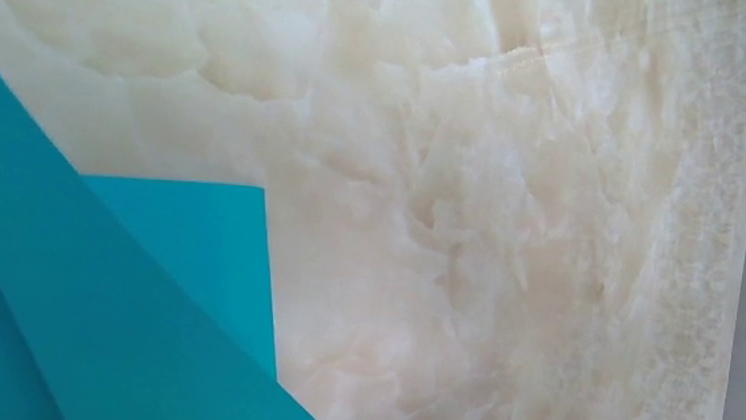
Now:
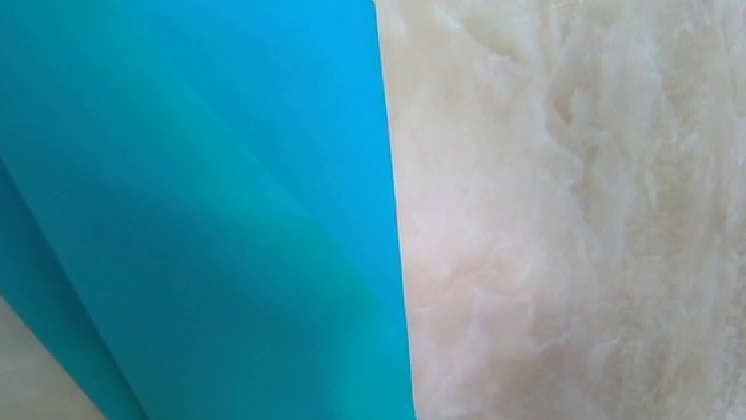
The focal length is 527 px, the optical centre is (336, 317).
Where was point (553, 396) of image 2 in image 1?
out of view
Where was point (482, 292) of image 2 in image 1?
[346, 375]
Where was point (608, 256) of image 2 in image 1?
[477, 334]
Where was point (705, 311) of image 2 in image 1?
[586, 372]
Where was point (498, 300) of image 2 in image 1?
[362, 380]
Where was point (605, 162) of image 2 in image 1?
[470, 255]
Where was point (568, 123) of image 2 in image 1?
[429, 227]
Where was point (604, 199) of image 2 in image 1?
[470, 286]
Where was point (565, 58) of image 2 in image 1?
[425, 175]
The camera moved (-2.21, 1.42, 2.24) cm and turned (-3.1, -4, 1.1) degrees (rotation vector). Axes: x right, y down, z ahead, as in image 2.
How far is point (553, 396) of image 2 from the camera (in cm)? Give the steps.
Match in image 1: out of view, so can't triangulate
Depth: about 15.7 cm
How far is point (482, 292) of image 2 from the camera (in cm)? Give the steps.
Match in image 1: (346, 375)
Lens distortion: small
Without the rotation = (346, 375) rotated by (3.1, 4, -1.1) degrees = (384, 346)
Shift in x = 384 - 482 = -98 px
Pixels from centre = 384 - 336 = 48 px
Depth = (focal length * move right - pixels from centre * move ahead) / shift = (527 * (-2.21) - 48 * 2.24) / (-98) = (-1164.67 - 107.52) / (-98) = -1272.19 / (-98) = 13.0 cm
